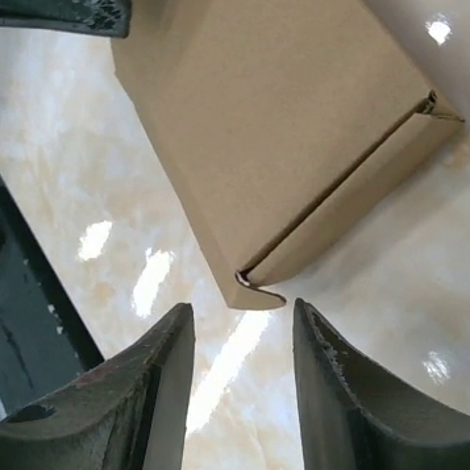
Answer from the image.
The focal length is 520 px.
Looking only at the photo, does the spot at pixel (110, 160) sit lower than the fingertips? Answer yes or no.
No
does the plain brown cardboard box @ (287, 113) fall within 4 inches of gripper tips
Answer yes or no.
Yes
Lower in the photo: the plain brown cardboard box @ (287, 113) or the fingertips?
The fingertips
